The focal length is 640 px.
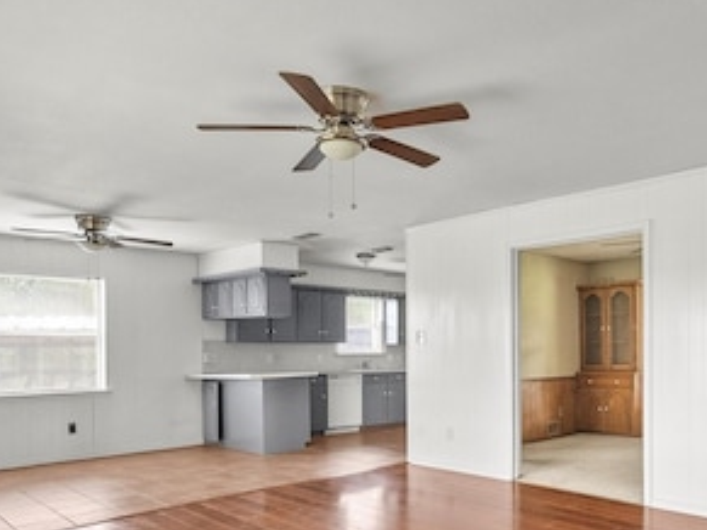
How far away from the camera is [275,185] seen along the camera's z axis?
17.6 feet

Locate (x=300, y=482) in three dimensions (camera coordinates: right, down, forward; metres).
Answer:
(-0.47, 2.03, 5.88)

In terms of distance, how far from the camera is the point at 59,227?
23.6ft

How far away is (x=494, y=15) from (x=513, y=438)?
158 inches

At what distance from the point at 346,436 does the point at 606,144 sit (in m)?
6.20

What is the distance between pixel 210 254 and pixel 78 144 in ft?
15.0

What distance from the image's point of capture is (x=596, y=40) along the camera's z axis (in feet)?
8.84

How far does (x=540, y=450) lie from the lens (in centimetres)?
705

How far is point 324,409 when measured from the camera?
935 centimetres

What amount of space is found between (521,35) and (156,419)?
7180 millimetres

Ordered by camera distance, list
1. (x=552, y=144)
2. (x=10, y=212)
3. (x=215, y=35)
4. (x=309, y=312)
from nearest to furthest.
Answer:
1. (x=215, y=35)
2. (x=552, y=144)
3. (x=10, y=212)
4. (x=309, y=312)

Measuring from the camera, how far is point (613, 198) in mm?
4981

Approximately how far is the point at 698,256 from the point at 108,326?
6.71m

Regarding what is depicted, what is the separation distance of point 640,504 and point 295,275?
17.6ft

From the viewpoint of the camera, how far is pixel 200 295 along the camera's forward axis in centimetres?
909

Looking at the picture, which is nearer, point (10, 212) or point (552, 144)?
point (552, 144)

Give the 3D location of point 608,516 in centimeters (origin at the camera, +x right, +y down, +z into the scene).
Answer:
(183, 180, 420)

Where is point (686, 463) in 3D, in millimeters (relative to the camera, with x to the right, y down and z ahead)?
(2436, 1446, 4257)

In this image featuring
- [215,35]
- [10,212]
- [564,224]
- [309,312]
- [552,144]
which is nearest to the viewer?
[215,35]

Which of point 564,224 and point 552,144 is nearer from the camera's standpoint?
point 552,144

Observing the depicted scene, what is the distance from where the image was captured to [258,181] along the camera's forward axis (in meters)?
5.21

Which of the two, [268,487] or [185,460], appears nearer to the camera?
[268,487]

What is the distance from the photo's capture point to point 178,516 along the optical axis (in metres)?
4.83
